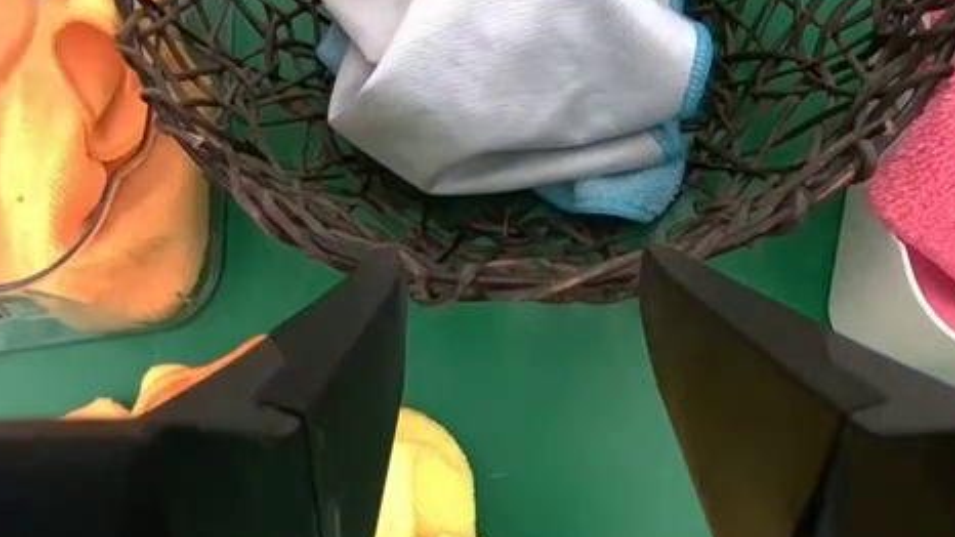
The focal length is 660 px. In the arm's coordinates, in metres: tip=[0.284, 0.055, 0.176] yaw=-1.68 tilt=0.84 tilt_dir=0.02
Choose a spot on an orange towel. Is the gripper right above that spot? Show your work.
Orange towel: pixel (52, 136)
Where the gripper would land: (548, 425)
Error right in the picture ≈ -0.183 m
Error up in the picture ≈ 0.098 m
Picture right, in the arm's axes = (cos(yaw), sin(yaw)) = (cos(-1.68), sin(-1.68)) = (-0.109, -0.994)
Picture up, in the arm's axes = (-sin(yaw), cos(yaw)) = (0.994, -0.109)
Move = error right × picture right + error up × picture up = -0.183 × (-0.109, -0.994) + 0.098 × (0.994, -0.109) = (0.117, 0.171) m
Target = tip + move = (0.284, 0.055) + (0.117, 0.171) = (0.401, 0.226) m
Distance to move = √(0.117² + 0.171²) = 0.207 m
Lined up (within 0.02 m)? 0.207 ≥ 0.02, so no
